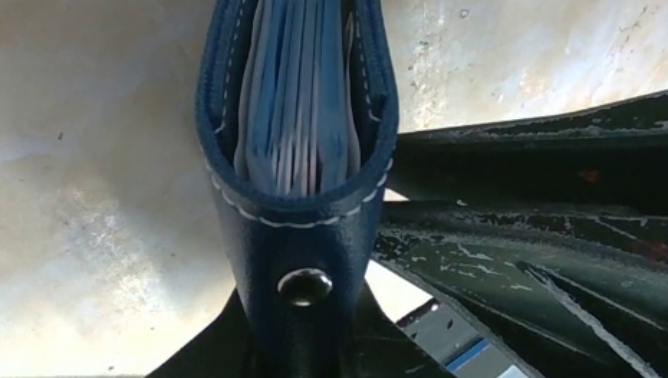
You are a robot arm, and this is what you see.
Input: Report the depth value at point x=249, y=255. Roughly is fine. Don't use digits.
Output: Seven centimetres.
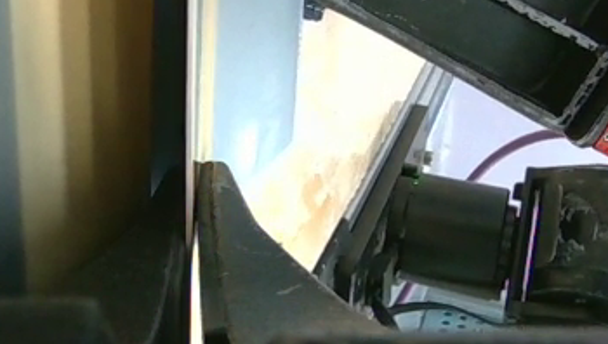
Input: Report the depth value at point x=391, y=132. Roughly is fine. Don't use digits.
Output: Forty-four centimetres.
